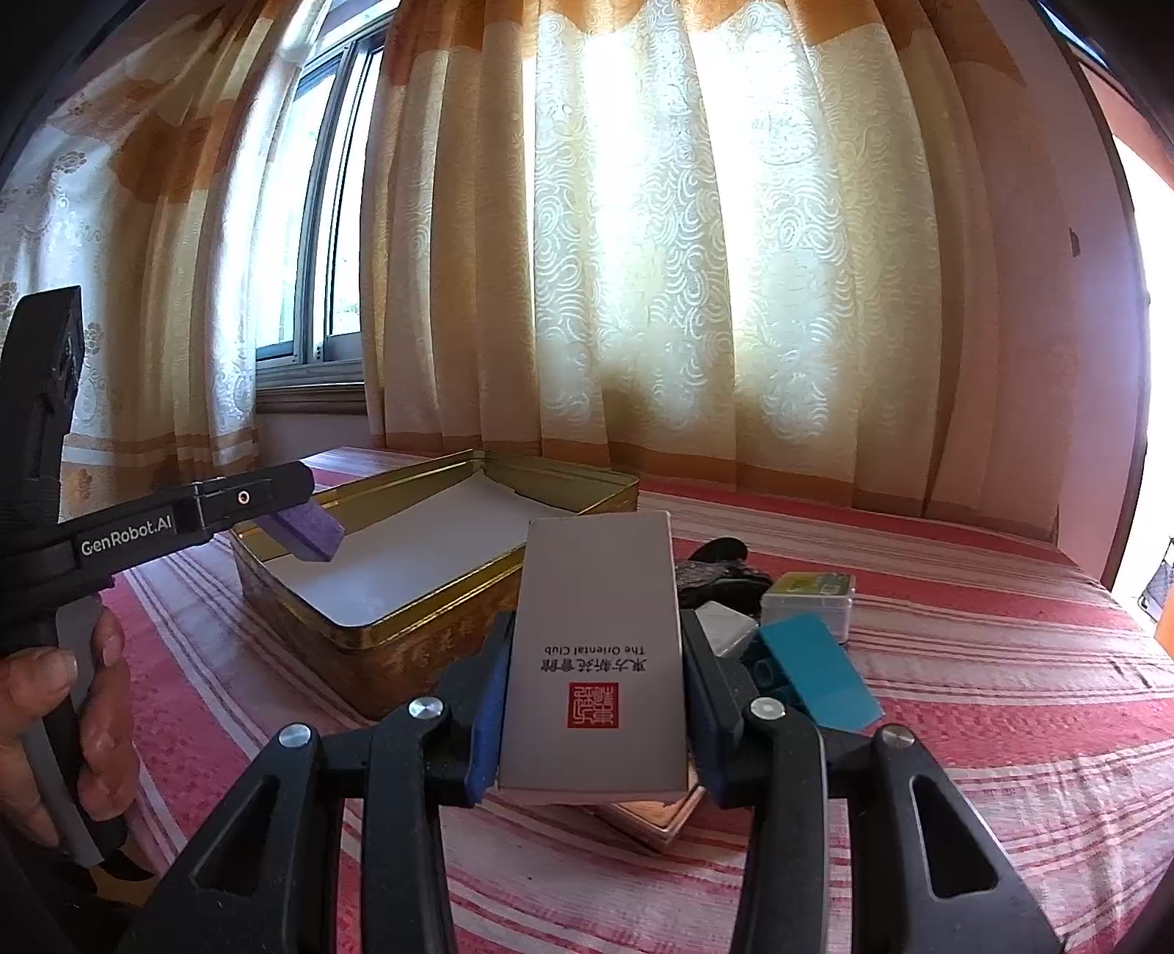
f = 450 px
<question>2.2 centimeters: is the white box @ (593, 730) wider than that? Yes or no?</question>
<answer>Yes</answer>
